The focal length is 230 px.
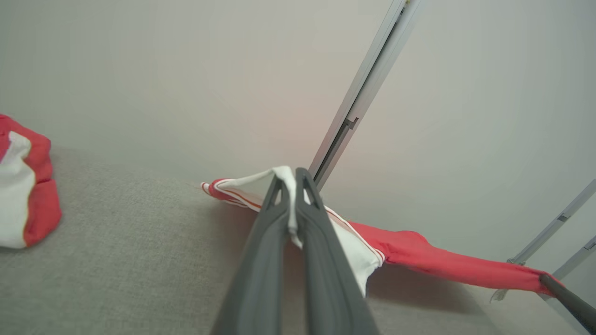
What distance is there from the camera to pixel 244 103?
1.788 feet

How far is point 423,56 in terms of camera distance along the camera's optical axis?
563mm

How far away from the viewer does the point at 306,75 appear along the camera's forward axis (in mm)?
537

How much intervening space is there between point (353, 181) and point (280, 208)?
2.133 feet

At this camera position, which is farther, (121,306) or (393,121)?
(393,121)

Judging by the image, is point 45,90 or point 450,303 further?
point 45,90

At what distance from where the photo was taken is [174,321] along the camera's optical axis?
0.172 m

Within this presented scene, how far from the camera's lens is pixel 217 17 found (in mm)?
460

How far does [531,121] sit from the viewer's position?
0.676m

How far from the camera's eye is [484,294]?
0.374 meters

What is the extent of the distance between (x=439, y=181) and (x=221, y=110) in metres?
0.701

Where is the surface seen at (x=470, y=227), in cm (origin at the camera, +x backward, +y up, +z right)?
(-85.3, -25.2, 66.4)

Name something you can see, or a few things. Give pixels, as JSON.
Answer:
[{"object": "white cloth", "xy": [354, 244]}]

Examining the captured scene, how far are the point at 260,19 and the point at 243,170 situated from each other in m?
0.364

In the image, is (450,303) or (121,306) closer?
(121,306)

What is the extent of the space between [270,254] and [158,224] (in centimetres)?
23.9

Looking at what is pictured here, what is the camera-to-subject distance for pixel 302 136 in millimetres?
606

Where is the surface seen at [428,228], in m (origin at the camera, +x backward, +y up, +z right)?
(-0.828, -0.246, 0.482)
